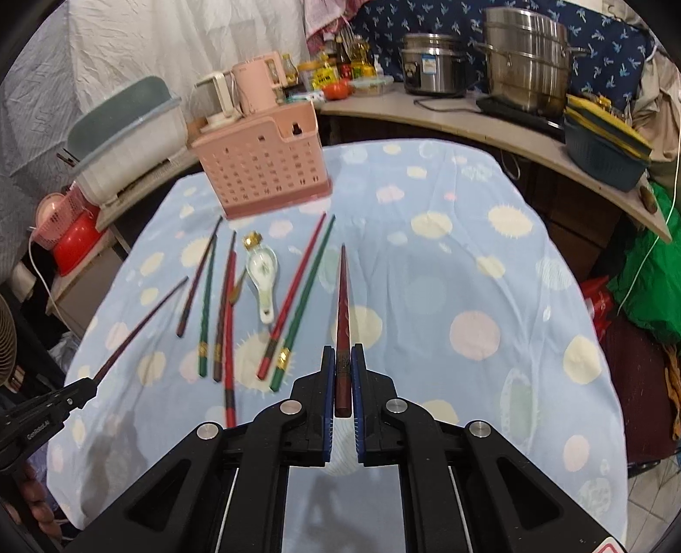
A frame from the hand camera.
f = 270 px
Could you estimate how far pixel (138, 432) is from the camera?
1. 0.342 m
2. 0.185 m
2
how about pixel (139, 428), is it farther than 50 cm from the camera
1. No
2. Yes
1
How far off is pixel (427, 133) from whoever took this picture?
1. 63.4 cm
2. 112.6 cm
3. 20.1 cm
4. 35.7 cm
1
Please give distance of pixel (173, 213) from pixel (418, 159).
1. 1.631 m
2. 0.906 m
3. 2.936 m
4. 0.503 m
4
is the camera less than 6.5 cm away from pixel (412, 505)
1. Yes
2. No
1
